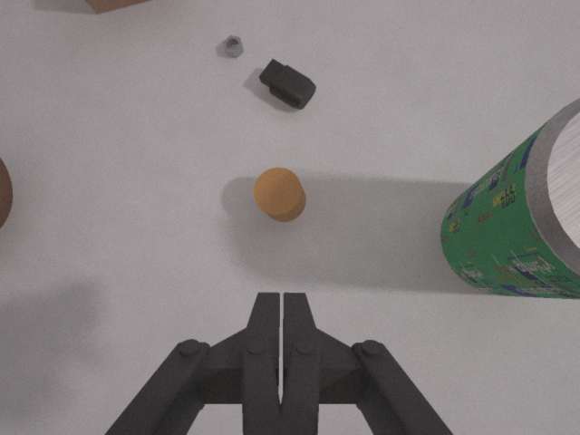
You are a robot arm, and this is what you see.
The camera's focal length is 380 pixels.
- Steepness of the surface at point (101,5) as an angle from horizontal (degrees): 90
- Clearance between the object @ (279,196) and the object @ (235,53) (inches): 3.8
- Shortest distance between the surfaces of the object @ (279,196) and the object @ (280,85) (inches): 1.9
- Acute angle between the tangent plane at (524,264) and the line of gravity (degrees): 0
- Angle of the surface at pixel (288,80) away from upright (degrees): 90
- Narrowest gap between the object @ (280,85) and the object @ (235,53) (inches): 1.1
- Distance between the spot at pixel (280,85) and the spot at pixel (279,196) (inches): 3.1
